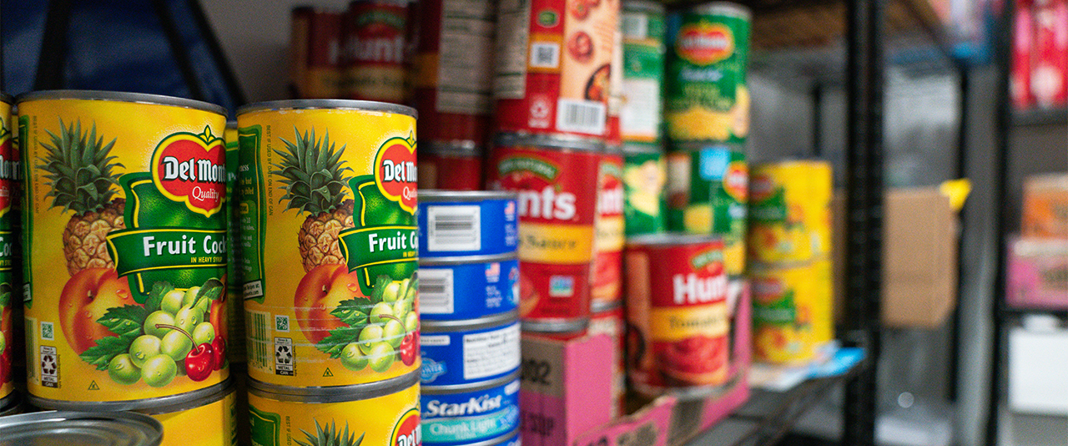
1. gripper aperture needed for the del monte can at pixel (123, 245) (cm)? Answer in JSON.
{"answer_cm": 7.3}
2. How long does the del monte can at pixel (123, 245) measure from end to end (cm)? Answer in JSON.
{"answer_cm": 11.4}
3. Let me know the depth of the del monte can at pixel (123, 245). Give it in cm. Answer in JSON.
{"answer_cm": 27.5}
